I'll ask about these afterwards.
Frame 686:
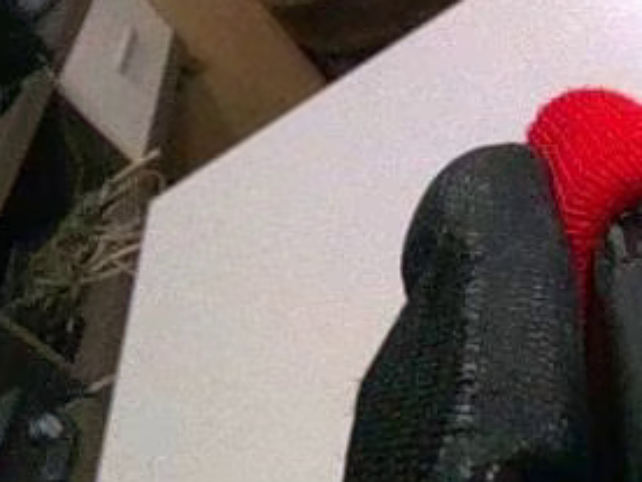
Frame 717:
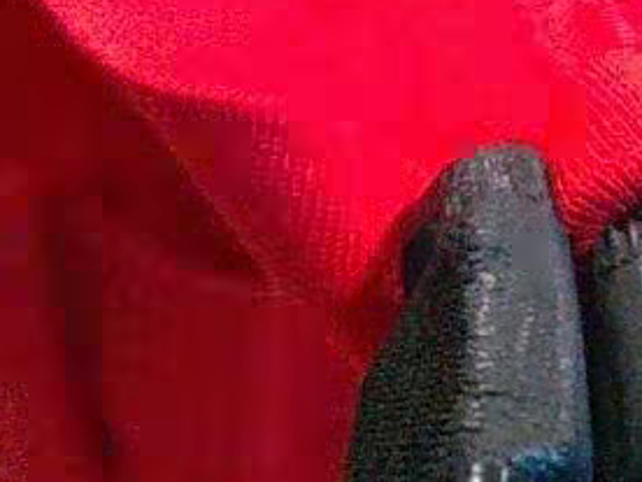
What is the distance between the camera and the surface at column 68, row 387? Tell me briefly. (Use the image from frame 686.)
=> The surface at column 68, row 387 sits about 1216mm away.
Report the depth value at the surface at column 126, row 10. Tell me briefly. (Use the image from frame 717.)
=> The camera is 107mm from the surface at column 126, row 10.
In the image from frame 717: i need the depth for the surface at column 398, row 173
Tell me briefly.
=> Estimated at 104mm.
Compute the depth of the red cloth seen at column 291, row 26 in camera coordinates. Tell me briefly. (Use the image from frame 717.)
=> Close to 113mm.
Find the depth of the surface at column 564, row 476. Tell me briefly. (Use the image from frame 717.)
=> Roughly 58mm.
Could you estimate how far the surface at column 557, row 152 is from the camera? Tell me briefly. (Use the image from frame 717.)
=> It's roughly 83mm from the lens.
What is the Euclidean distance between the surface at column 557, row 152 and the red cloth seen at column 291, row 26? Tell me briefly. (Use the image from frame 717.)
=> Straight line: 43mm.
